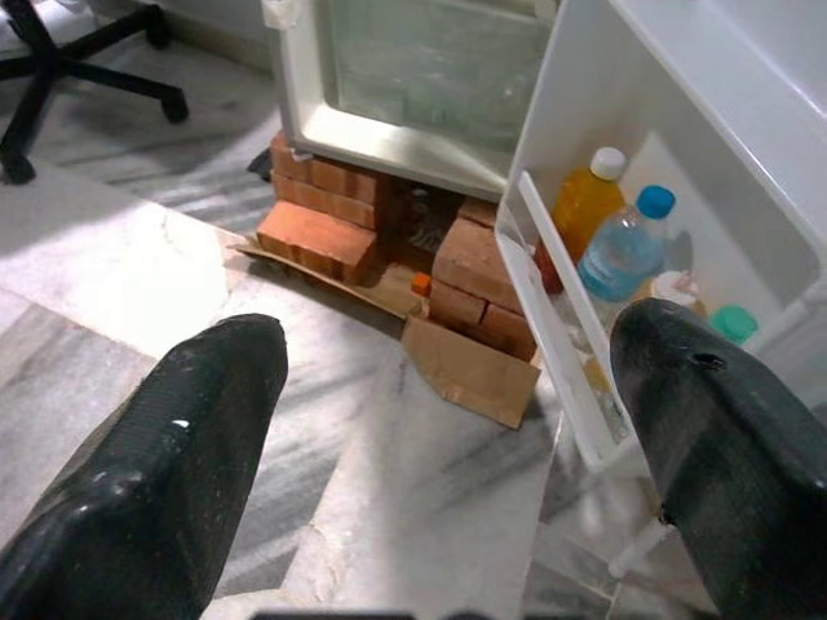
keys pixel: not visible
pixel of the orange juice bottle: x=580, y=211
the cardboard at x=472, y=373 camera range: 32.9 inches
